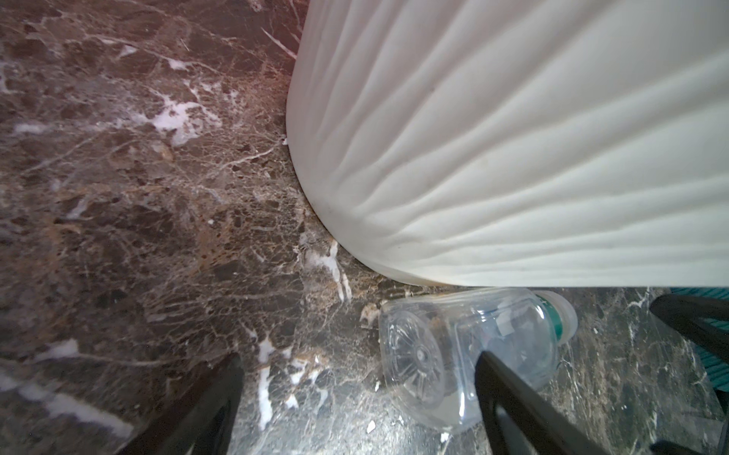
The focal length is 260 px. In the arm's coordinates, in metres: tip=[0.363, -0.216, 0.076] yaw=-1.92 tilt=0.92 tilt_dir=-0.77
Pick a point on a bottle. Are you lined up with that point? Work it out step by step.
Bottle: pixel (482, 315)
Spot straight below the gripper: (302, 351)
Error right in the image ≈ 0.081 m
Error up in the image ≈ 0.016 m
Image right, in the arm's axes = (cos(yaw), sin(yaw)) = (cos(-1.92), sin(-1.92)) = (-0.342, -0.940)
Image up, in the arm's axes = (-sin(yaw), cos(yaw)) = (0.940, -0.342)
Move = error right × image right + error up × image up = 0.081 × (-0.342, -0.940) + 0.016 × (0.940, -0.342) = (-0.013, -0.082) m
Target = tip + move = (0.363, -0.216) + (-0.013, -0.082) = (0.350, -0.298) m
Distance to move = √((-0.013)² + (-0.082)²) = 0.083 m
Lined up (within 0.02 m)? 0.083 ≥ 0.02, so no
